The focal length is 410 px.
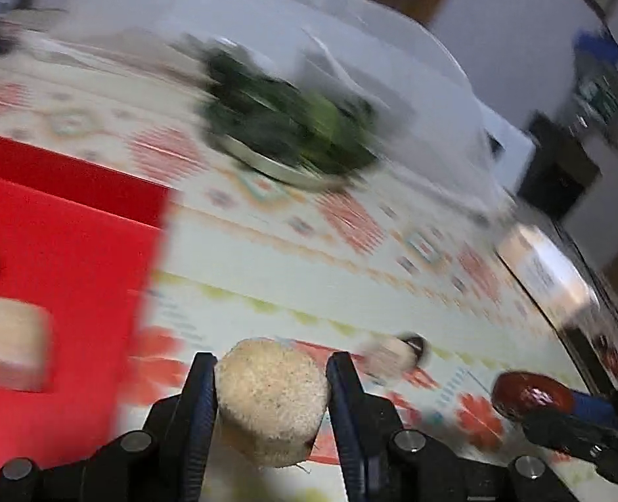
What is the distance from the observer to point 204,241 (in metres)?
0.274

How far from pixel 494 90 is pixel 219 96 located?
1527 mm

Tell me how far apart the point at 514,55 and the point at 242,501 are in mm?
1794

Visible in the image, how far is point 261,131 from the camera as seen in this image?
0.338m

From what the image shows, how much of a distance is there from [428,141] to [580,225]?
2129 mm

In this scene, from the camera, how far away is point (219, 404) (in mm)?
109

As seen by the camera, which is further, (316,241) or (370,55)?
(370,55)

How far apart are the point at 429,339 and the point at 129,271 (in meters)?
0.231

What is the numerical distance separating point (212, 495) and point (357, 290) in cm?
19.5

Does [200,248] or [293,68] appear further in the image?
[293,68]

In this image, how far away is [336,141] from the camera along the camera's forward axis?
0.392 meters

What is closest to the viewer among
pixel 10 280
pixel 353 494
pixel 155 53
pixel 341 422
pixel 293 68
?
pixel 353 494

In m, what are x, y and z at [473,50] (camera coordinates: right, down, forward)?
(0.673, -0.800, 1.384)

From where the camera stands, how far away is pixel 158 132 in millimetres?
352

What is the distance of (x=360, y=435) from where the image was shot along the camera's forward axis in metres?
0.084

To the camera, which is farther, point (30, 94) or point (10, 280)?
point (30, 94)

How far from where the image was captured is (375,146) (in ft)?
1.683

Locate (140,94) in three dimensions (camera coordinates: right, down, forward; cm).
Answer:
(-18.2, -17.4, 39.4)

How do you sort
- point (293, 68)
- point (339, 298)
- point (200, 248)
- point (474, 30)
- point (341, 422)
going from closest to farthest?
point (341, 422), point (200, 248), point (339, 298), point (293, 68), point (474, 30)

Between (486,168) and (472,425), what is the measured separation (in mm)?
406

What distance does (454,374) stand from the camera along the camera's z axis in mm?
295

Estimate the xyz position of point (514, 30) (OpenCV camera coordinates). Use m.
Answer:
(0.863, -0.897, 1.323)

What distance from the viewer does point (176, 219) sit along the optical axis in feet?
0.907
